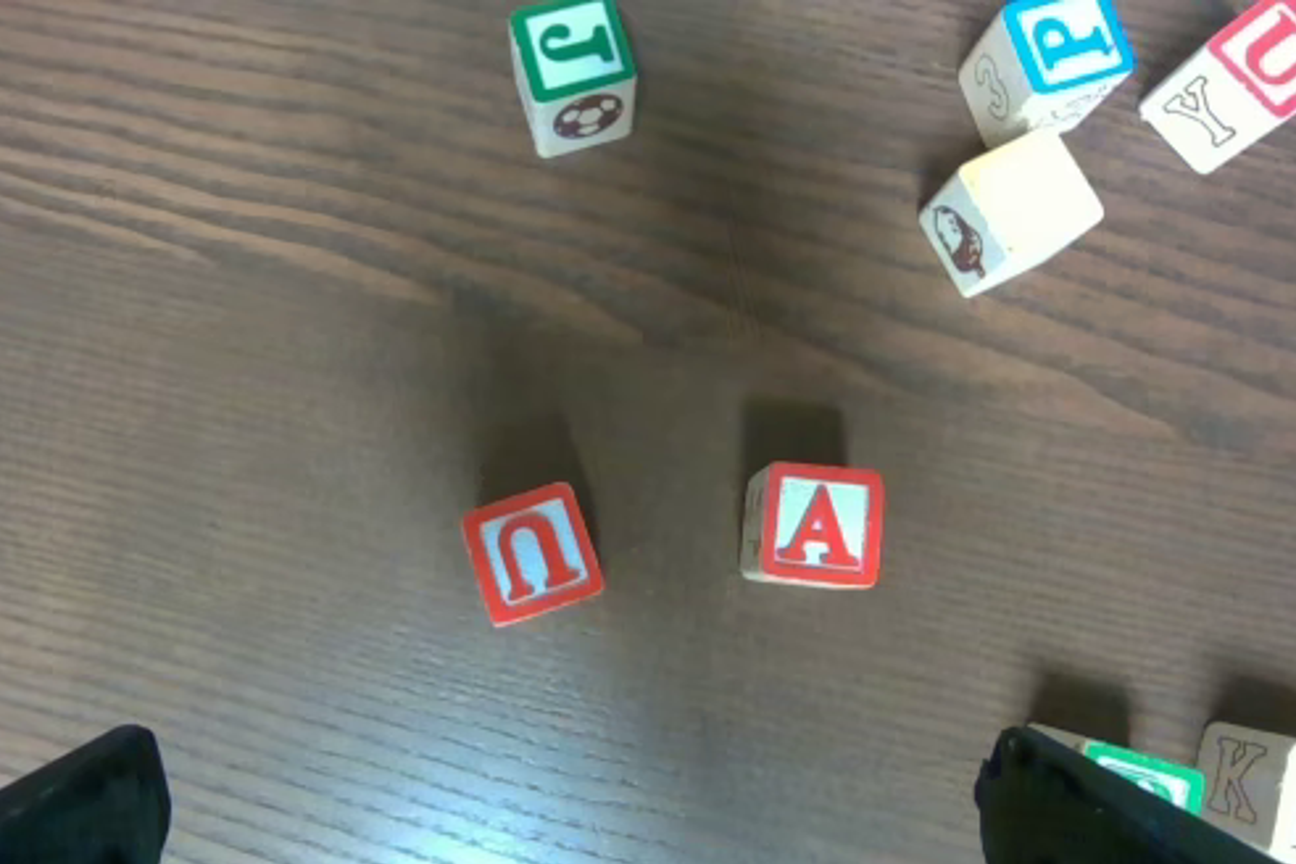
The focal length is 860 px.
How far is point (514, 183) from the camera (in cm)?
26.4
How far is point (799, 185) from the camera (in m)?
0.262
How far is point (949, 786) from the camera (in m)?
0.237
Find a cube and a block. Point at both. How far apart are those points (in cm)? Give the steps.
Cube: at (1012, 209), depth ≈ 22.8 cm
Block: at (572, 61), depth ≈ 23.6 cm
Offset in the image plane ≈ 12.6 cm
Depth offset = 23.6 − 22.8 = 0.8 cm
Total distance = √(offset in the image plane² + depth offset²) = √(12.6² + 0.8²) = 12.6 cm
